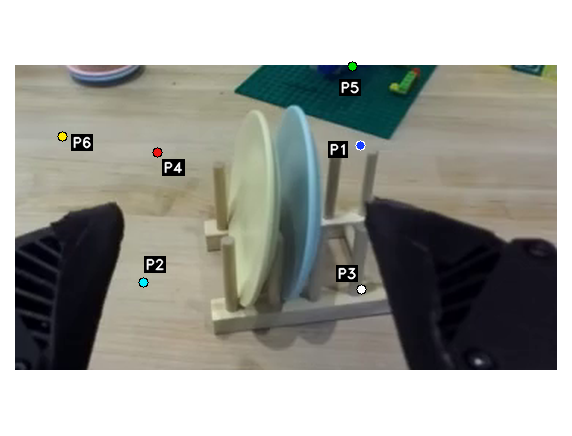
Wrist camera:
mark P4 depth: 455 mm
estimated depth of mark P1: 472 mm
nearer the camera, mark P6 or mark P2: mark P2
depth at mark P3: 338 mm
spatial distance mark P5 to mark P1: 130 mm
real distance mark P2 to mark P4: 141 mm
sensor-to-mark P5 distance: 561 mm
